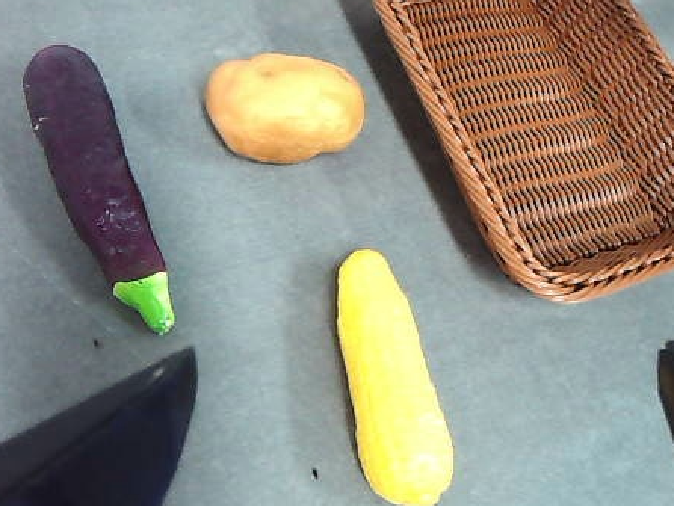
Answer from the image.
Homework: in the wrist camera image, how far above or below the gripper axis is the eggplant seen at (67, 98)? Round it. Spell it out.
Up: one centimetre
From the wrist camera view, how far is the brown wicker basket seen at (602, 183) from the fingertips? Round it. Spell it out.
Thirty-eight centimetres
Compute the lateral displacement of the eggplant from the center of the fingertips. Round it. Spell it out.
Left: nineteen centimetres
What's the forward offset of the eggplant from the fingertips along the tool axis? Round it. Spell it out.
Twenty-five centimetres
